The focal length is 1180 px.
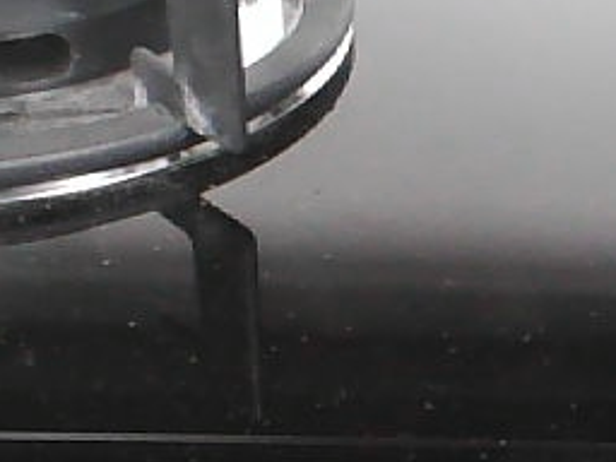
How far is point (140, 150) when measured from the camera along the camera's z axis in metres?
0.262

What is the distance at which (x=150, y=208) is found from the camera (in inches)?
10.19

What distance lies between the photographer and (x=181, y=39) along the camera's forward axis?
25.1 centimetres

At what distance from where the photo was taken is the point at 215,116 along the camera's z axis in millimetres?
255

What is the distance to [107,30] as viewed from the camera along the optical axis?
29.1cm

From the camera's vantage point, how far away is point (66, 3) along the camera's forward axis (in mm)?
283

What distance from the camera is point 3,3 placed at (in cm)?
27.7

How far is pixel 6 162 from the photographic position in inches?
10.06
